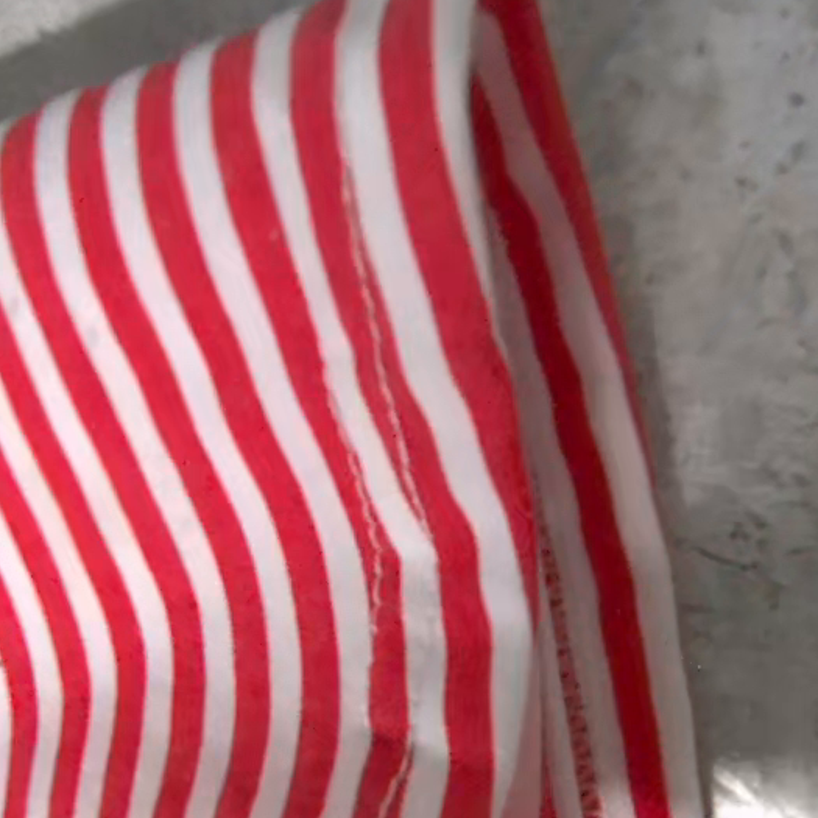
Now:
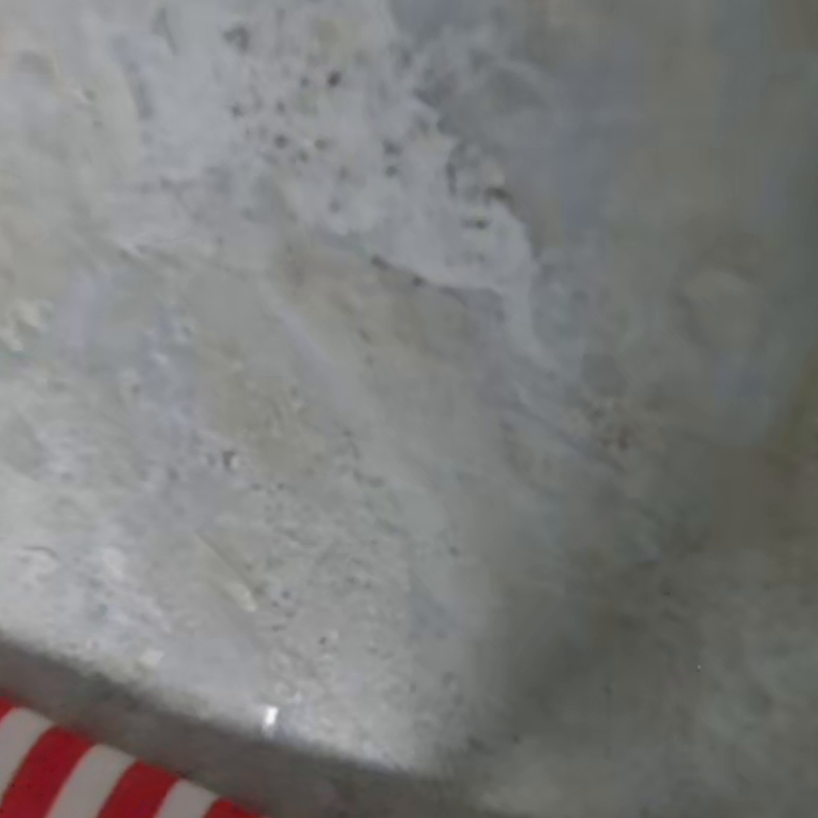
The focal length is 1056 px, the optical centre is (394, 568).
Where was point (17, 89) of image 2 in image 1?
out of view
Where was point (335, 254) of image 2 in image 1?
out of view
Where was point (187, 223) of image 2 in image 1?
out of view
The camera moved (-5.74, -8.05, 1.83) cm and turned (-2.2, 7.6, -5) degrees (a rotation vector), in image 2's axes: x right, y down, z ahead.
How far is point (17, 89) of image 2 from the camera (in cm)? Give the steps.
Same point in image 1: out of view, so can't triangulate
Depth by eye ≈ 8.7 cm
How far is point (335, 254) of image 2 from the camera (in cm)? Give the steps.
Same point in image 1: out of view, so can't triangulate
Depth by eye ≈ 8.3 cm
